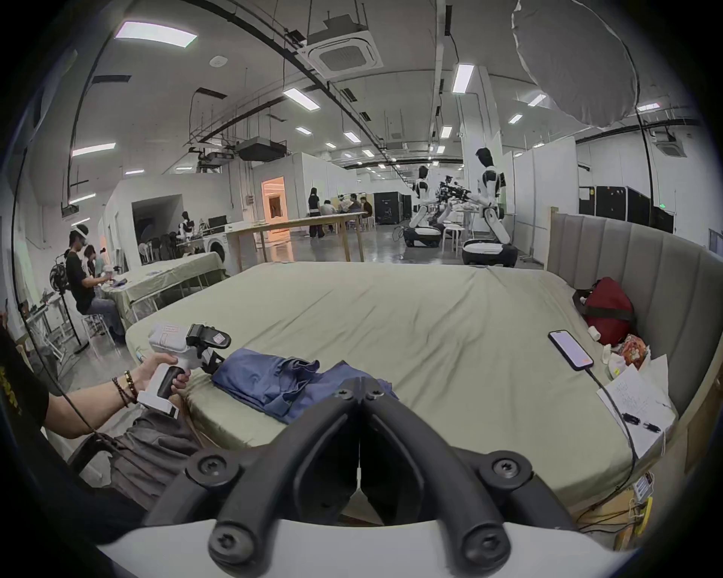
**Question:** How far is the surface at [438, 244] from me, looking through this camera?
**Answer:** 379.5 cm.

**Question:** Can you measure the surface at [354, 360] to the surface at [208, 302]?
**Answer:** 85.2 cm.

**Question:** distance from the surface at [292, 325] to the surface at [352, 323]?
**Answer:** 18.6 cm.

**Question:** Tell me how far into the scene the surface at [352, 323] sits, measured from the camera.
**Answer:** 62.5 cm.

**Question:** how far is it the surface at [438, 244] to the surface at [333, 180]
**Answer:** 536.0 cm.

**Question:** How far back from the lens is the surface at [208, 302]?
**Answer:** 87.6 cm.

